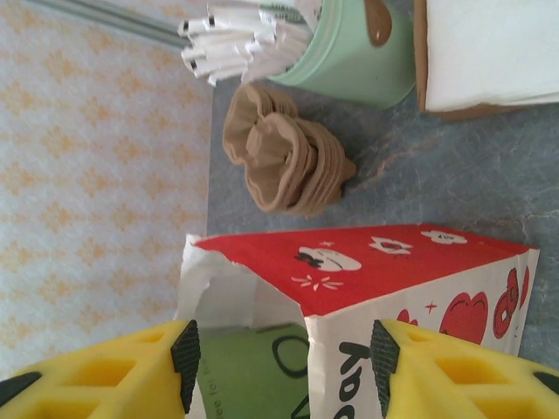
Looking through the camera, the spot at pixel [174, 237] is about 81 centimetres away.
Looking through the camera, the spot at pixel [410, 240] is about 26 centimetres away.
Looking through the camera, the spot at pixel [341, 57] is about 30 centimetres away.
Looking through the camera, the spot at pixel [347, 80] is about 33 centimetres away.
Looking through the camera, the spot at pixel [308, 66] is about 30 centimetres away.
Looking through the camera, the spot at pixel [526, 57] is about 26 centimetres away.
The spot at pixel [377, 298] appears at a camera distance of 14 centimetres.
